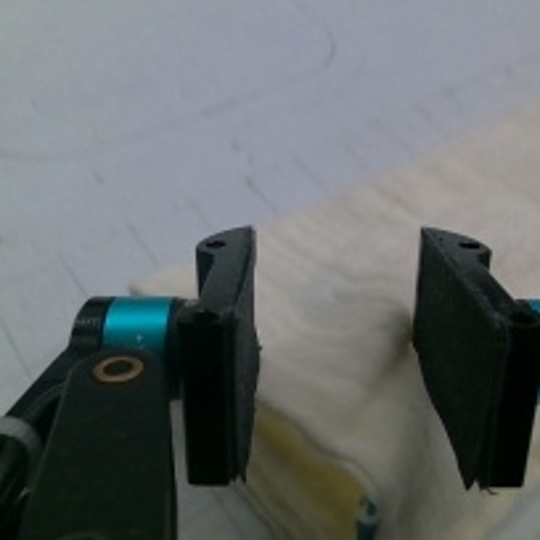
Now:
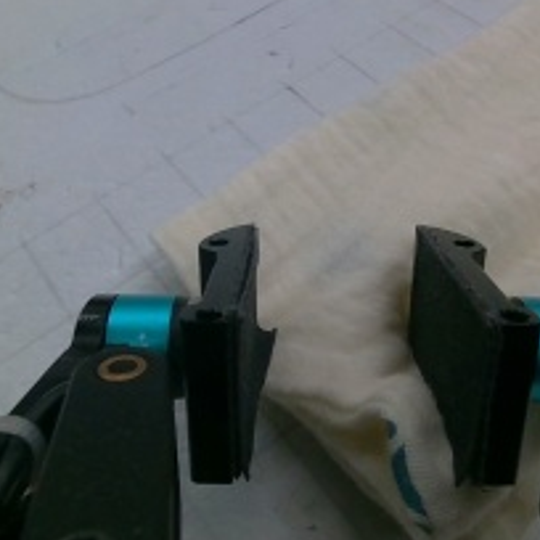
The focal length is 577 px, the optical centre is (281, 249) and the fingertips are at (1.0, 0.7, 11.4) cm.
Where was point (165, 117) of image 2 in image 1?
[132, 190]
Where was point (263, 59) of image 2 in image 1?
[226, 150]
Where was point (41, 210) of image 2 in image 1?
[5, 262]
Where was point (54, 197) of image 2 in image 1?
[19, 251]
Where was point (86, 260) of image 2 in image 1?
[46, 317]
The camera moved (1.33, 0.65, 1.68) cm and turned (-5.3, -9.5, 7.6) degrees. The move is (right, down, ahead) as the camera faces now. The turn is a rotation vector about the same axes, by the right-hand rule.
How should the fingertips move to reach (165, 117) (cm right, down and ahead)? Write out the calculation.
In image 1: (132, 190)
Lens distortion: small
Corrected for the turn = (132, 190) rotated by (5.3, 9.5, -7.6) degrees = (220, 152)
Shift in x = 220 - 165 = 55 px
Pixels from centre = 220 - 281 = -61 px
Depth = (focal length · move right - pixels from centre · move ahead) / shift = (577 · 1.33 - (-61) · 1.68) / 55 = (767.41 - (-102.48)) / 55 = 869.89 / 55 = 15.8 cm
Right of the camera = (x - centre x) · depth / focal length = (165 - 281) · 15.8 / 577 = -3.2 cm
Down from the camera = (y - centre y) · depth / focal length = (117 - 249) · 15.8 / 577 = -3.6 cm
Offset = (right, down, depth) - fingertips = (-3.2, -3.6, 15.8) - (1.0, 0.7, 11.4) = (-4.2, -4.3, 4.4) cm
Between the fingers? no
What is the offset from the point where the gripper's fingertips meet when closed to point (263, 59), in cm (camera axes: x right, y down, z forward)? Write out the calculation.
In image 1: (226, 150)
Lens distortion: small
Corrected for the turn = (226, 150) rotated by (5.3, 9.5, -7.6) degrees = (305, 97)
Shift in x = 305 - 263 = 42 px
Pixels from centre = 305 - 281 = 24 px
Depth = (focal length · move right - pixels from centre · move ahead) / shift = (577 · 1.33 - 24 · 1.68) / 42 = (767.41 - 40.32) / 42 = 727.09 / 42 = 17.3 cm
Right of the camera = (x - centre x) · depth / focal length = (263 - 281) · 17.3 / 577 = -0.5 cm
Down from the camera = (y - centre y) · depth / focal length = (59 - 249) · 17.3 / 577 = -5.7 cm
Offset = (right, down, depth) - fingertips = (-0.5, -5.7, 17.3) - (1.0, 0.7, 11.4) = (-1.5, -6.4, 5.9) cm
Between the fingers? no
